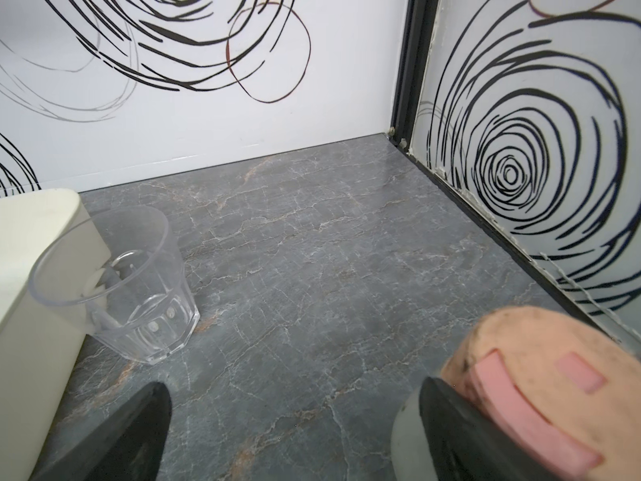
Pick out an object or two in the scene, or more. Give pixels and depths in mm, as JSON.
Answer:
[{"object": "pink-lidded round shaker", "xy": [542, 387], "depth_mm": 81}]

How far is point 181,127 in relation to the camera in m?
0.407

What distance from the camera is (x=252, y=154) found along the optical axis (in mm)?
462

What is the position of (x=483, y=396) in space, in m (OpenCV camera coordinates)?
(0.046, 0.042, 0.082)

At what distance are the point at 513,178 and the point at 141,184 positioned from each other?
0.495 meters

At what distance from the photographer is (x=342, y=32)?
1.292ft

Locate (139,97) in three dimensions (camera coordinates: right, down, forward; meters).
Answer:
(-0.268, -0.197, 0.368)

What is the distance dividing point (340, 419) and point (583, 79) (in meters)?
0.321

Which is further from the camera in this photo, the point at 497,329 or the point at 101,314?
the point at 101,314

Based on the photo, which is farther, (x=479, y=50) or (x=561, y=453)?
(x=479, y=50)

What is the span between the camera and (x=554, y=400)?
79 mm

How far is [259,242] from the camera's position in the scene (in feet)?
0.952

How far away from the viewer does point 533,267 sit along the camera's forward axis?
0.323m

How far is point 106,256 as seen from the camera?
196mm

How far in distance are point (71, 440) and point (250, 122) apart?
41.0cm

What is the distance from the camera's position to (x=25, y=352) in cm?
14.8

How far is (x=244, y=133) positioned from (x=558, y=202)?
410 millimetres
